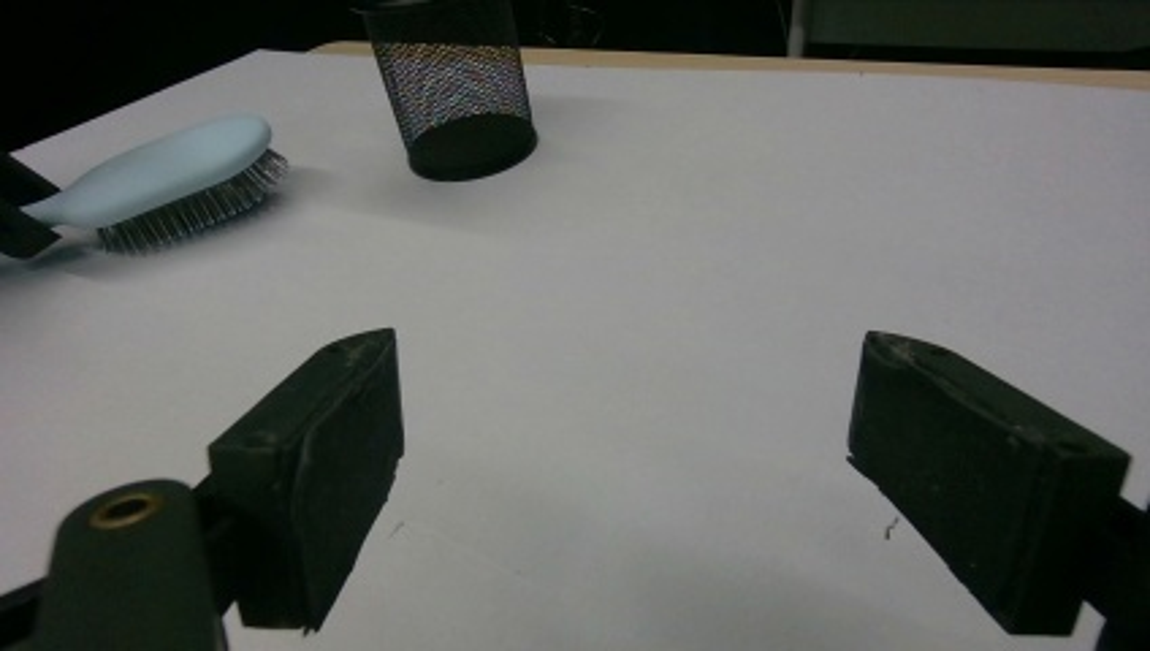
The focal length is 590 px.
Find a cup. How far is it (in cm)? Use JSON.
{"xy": [446, 42], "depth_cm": 29.7}
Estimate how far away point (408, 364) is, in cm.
23.8
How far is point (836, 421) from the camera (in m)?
0.19
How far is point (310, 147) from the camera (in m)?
0.41
